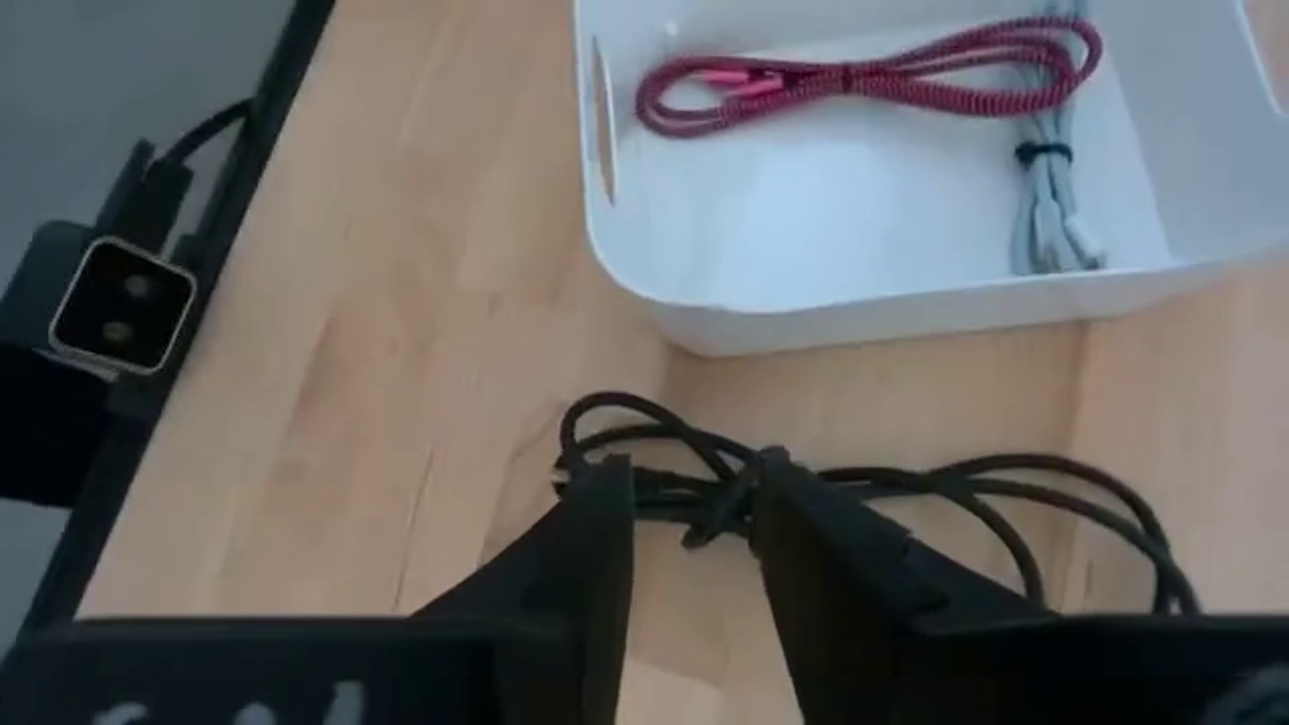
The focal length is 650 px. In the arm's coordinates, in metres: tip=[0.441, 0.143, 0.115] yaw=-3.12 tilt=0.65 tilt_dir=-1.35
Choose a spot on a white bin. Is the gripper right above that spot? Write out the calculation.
White bin: at (802, 230)
Where the gripper would land: (721, 511)
Offset right in the image: about 0.031 m
Offset up in the image: about 0.103 m
Image right, in the arm's axes = (cos(yaw), sin(yaw)) = (cos(-3.12), sin(-3.12)) = (-1.000, -0.022)
Image up, in the arm's axes = (-sin(yaw), cos(yaw)) = (0.022, -1.000)
Move = offset right * image right + offset up * image up = 0.031 * (-1.000, -0.022) + 0.103 * (0.022, -1.000) = (-0.029, -0.104) m
Goal = tip + move = (0.441, 0.143) + (-0.029, -0.104) = (0.412, 0.039) m
Length of the move = sqrt((-0.029)^2 + (-0.104)^2) = 0.108 m
Lined up (within 0.02 m)? 0.108 >= 0.02, so no
